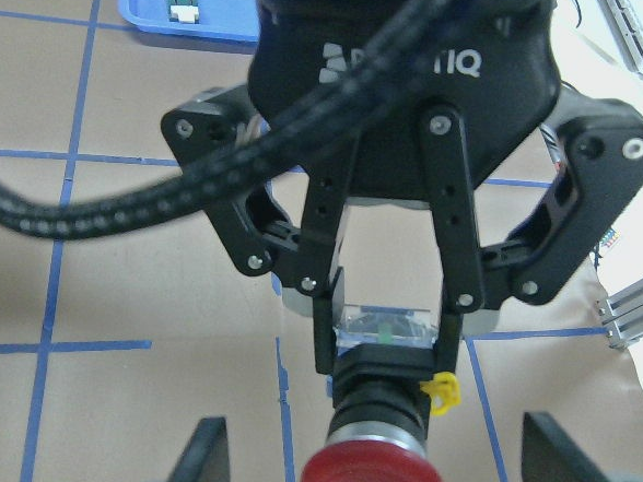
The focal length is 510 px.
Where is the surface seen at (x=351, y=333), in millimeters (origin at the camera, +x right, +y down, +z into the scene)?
(11, 34, 182)

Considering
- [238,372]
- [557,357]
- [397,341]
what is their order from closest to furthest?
1. [397,341]
2. [238,372]
3. [557,357]

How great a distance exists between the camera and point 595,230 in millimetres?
138

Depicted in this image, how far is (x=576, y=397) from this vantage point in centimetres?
61.8

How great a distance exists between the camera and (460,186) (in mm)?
136

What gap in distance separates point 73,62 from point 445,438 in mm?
680

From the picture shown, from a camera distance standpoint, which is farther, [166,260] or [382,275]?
[382,275]

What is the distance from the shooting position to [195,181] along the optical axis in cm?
11.8

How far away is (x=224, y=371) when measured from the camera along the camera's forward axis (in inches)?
21.29

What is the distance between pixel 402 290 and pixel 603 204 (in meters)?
0.51

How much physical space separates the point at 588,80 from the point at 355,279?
0.70 m

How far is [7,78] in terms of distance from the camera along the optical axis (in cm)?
66.5

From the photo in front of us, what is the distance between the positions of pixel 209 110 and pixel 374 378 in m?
0.10

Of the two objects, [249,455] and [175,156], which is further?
[249,455]

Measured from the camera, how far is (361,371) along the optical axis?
0.546 ft

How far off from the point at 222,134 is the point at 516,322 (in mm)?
592

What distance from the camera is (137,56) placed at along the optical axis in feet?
2.40

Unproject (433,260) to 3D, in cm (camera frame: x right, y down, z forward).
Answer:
(15.0, 2.6, 67.1)

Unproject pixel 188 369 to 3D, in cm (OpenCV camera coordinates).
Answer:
(-13.9, 13.5, 53.3)

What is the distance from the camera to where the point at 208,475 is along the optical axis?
11.9 centimetres

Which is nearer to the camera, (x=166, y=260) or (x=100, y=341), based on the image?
(x=100, y=341)

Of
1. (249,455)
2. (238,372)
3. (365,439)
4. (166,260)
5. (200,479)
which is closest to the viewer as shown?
(200,479)

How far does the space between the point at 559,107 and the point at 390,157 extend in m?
0.04
